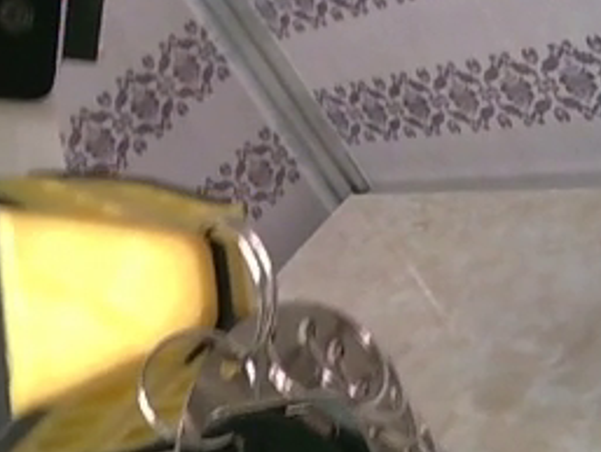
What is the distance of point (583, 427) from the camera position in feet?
1.700

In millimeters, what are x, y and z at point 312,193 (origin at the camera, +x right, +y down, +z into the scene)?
(12, -35, 988)

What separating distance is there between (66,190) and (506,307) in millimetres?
512

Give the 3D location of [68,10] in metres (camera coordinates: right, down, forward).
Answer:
(-0.056, -0.052, 0.218)

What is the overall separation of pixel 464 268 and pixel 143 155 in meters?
0.335

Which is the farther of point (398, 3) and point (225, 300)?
point (398, 3)

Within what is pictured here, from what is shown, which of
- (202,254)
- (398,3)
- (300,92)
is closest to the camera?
(202,254)

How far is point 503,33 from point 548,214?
14.2 cm

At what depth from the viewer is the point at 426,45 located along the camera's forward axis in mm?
780

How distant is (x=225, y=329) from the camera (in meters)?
0.148

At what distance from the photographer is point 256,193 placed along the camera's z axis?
951 millimetres

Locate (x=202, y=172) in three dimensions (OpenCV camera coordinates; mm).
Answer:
(-98, -54, 915)

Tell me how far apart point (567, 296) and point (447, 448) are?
0.441 ft

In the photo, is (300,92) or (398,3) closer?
(398,3)

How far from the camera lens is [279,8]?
878 mm

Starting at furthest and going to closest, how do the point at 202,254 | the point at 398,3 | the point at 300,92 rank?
the point at 300,92, the point at 398,3, the point at 202,254

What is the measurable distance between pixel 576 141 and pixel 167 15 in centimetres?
40.3

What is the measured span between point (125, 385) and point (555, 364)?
1.529 ft

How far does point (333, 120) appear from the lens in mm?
952

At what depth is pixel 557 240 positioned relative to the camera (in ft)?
2.214

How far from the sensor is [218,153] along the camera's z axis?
0.925 meters

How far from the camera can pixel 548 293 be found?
0.631 metres
